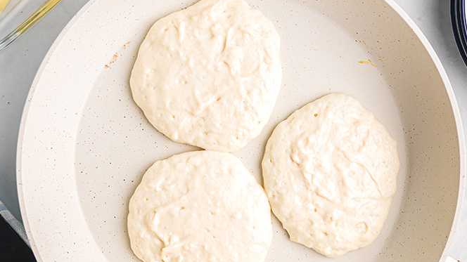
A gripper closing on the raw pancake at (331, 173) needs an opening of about 92 mm.
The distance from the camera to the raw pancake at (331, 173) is 409 mm.
